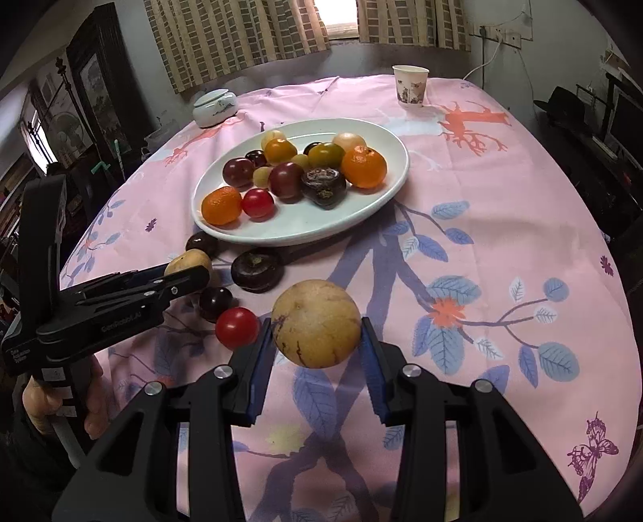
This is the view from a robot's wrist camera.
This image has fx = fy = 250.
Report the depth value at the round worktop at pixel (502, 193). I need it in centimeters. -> 20.8 cm
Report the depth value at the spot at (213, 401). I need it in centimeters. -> 6.2 cm
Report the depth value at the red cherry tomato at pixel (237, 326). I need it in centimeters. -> 16.2 cm
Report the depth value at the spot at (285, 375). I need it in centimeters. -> 15.8 cm
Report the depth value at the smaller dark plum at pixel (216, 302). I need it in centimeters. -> 18.2 cm
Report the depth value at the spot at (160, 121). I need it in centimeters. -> 127.2 cm
